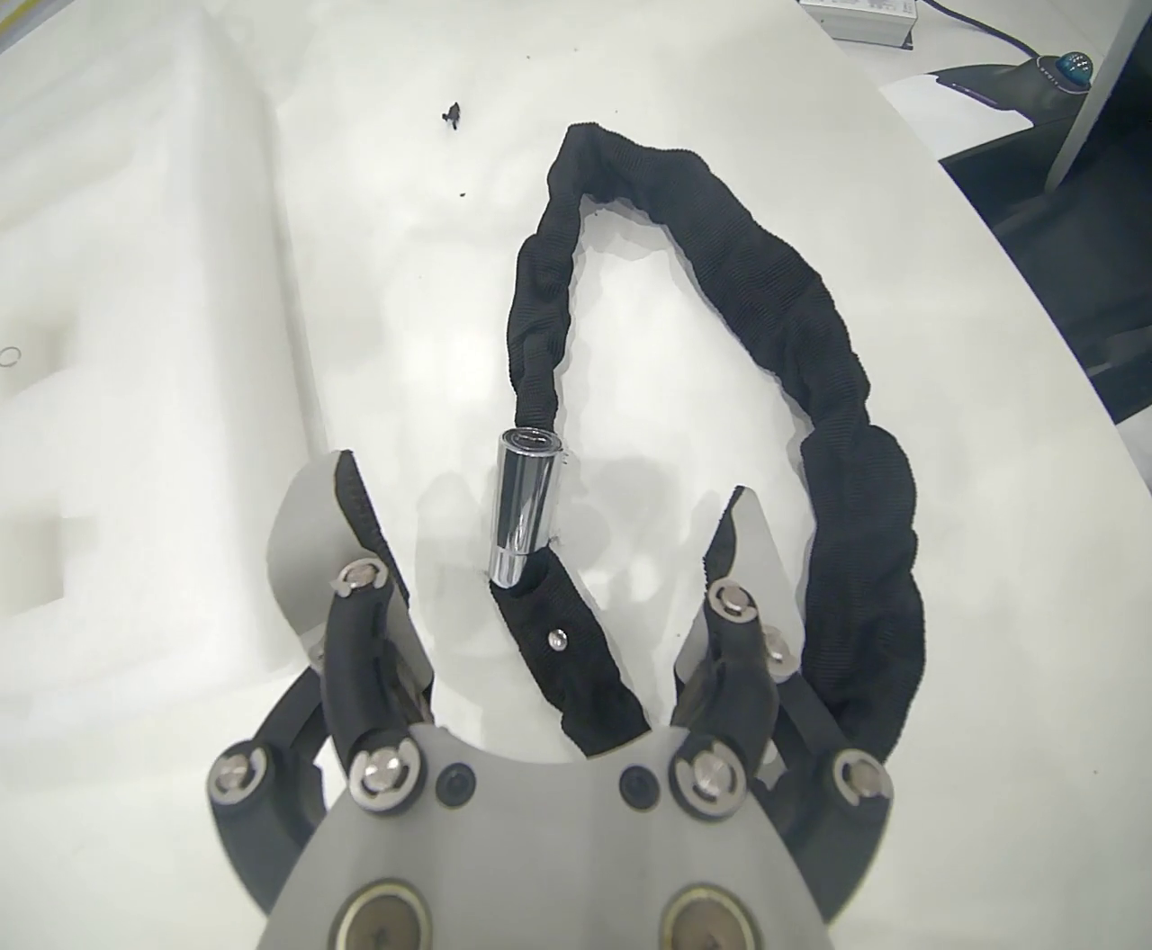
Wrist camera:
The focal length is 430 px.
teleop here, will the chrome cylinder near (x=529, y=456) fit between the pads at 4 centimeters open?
yes

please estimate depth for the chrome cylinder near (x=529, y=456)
about 11.5 centimeters

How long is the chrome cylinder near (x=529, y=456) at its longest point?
about 4.6 centimeters

